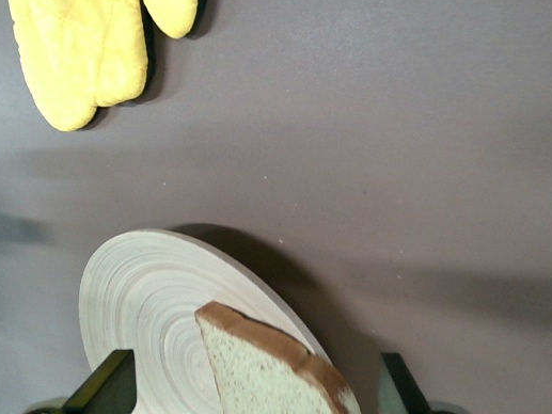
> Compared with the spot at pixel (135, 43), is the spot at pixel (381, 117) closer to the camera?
Yes
